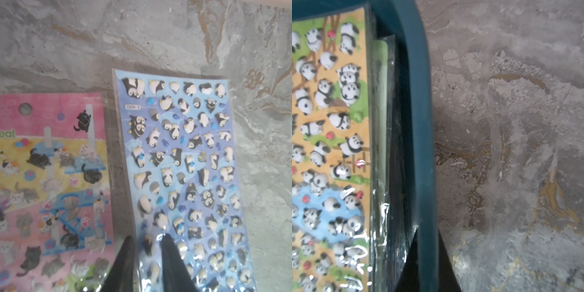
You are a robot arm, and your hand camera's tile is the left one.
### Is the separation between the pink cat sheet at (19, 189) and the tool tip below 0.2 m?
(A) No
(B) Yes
(B)

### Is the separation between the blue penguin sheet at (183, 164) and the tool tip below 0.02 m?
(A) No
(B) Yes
(A)

